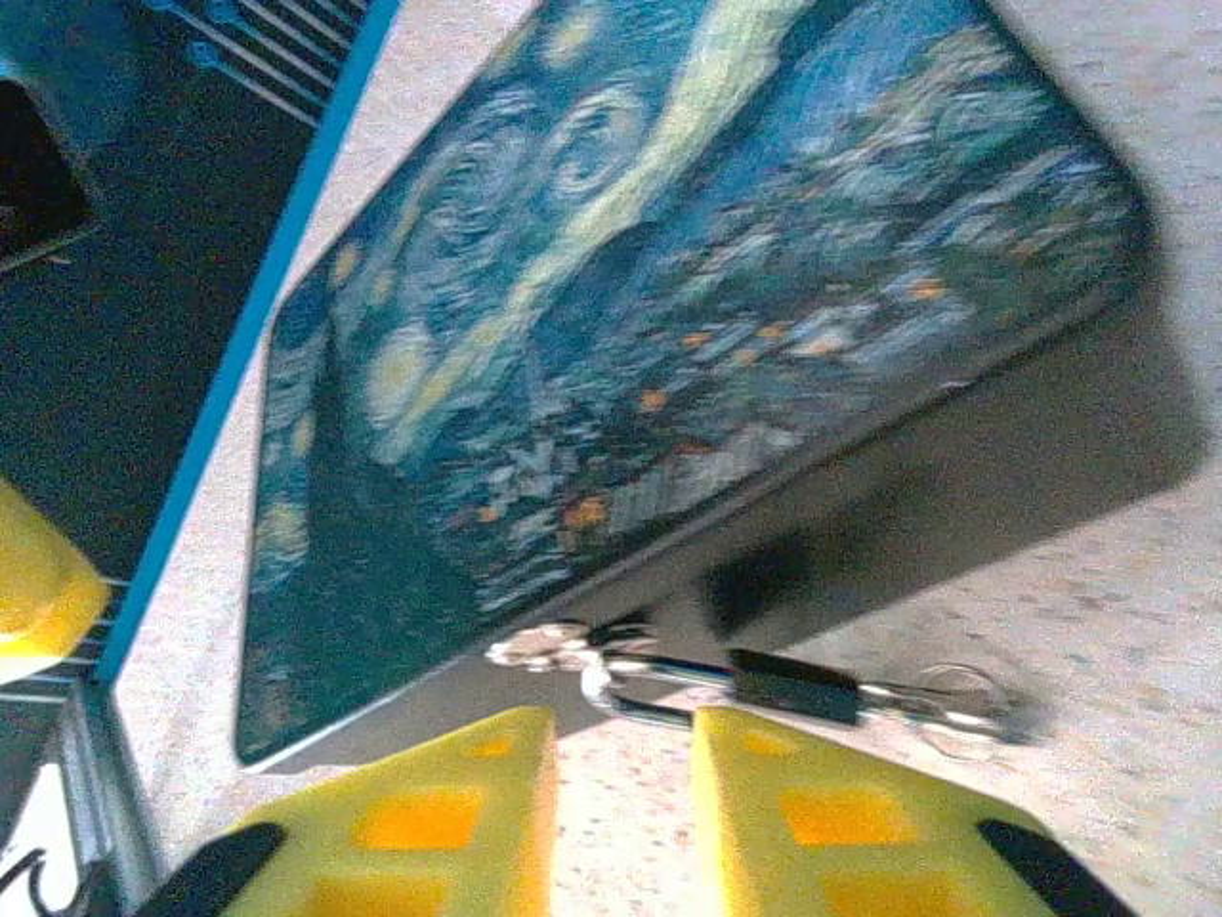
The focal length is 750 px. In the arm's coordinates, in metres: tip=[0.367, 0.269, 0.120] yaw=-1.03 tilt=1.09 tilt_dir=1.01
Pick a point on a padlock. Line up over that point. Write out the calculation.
Padlock: pixel (774, 682)
Spot straight below the gripper: (725, 754)
Offset right in the image ≈ -0.017 m, after correcting for the viewing angle (in raw pixels, the point is right of the landing spot)
Offset up in the image ≈ 0.018 m
Image right, in the arm's axes = (cos(yaw), sin(yaw)) = (cos(-1.03), sin(-1.03)) = (0.515, -0.857)
Image up, in the arm's axes = (-sin(yaw), cos(yaw)) = (0.857, 0.515)
Move = offset right × image right + offset up × image up = -0.017 × (0.515, -0.857) + 0.018 × (0.857, 0.515) = (0.007, 0.024) m
New position = tip + move = (0.367, 0.269) + (0.007, 0.024) = (0.374, 0.293) m
Length of the move = √(0.007² + 0.024²) = 0.025 m
Lined up already (within 0.02 m)? 0.025 ≥ 0.02, so no
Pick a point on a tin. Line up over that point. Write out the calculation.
Tin: pixel (726, 285)
Spot straight below the gripper: (725, 754)
Offset right in the image ≈ 0.010 m
Offset up in the image ≈ 0.078 m
Image right, in the arm's axes = (cos(yaw), sin(yaw)) = (cos(-1.03), sin(-1.03)) = (0.515, -0.857)
Image up, in the arm's axes = (-sin(yaw), cos(yaw)) = (0.857, 0.515)
Move = offset right × image right + offset up × image up = 0.010 × (0.515, -0.857) + 0.078 × (0.857, 0.515) = (0.072, 0.032) m
New position = tip + move = (0.367, 0.269) + (0.072, 0.032) = (0.439, 0.301) m
Length of the move = √(0.072² + 0.032²) = 0.079 m
Lined up already (within 0.02 m)? 0.079 ≥ 0.02, so no
